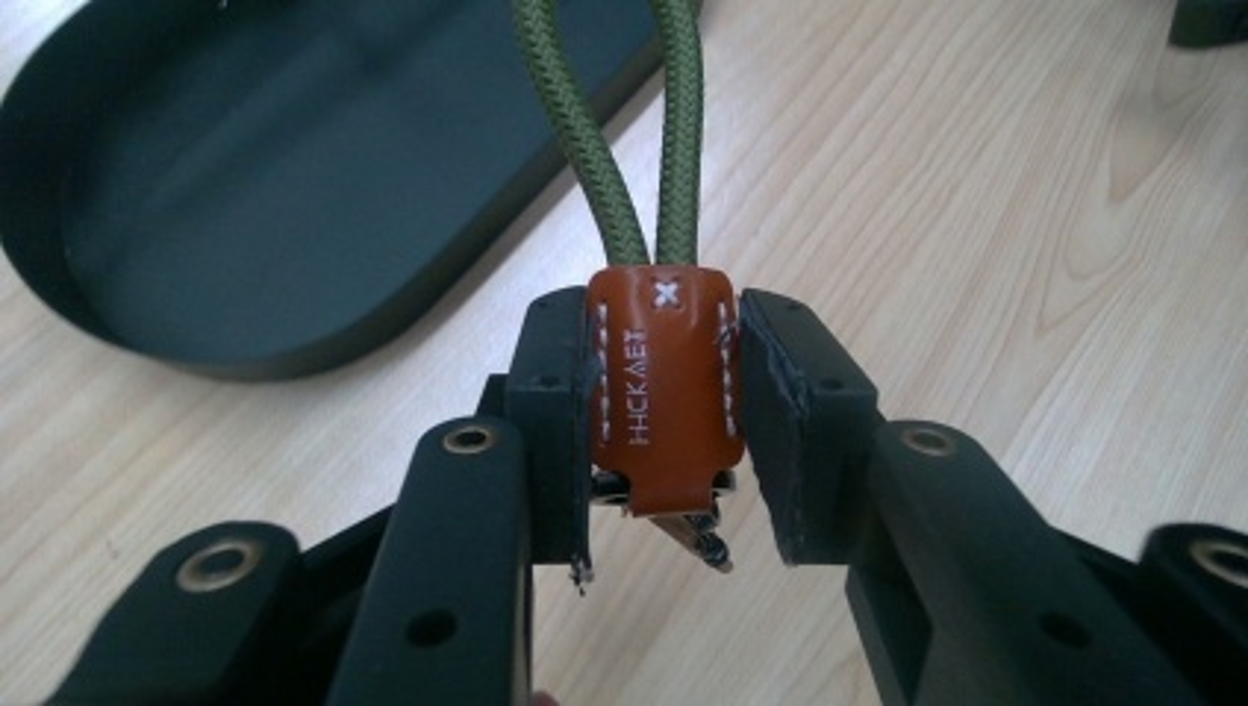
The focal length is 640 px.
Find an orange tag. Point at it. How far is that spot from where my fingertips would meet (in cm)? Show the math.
Where the fingertips would meet: pixel (652, 325), depth ~ 10.8 cm
Orange tag: pixel (663, 410), depth ~ 9.6 cm
Forward = object depth - fingertip depth = 9.6 - 10.8 = -1.2 cm
Right of the fingertips ~ 0.1 cm
Down from the fingertips ~ 1.3 cm
Distance = sqrt(forward**2 + right**2 + down**2) = sqrt((-1.2)**2 + 0.1**2 + 1.3**2) = 1.8 cm
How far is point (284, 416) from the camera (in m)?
0.216
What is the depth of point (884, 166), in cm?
26.1
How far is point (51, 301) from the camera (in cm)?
19.5
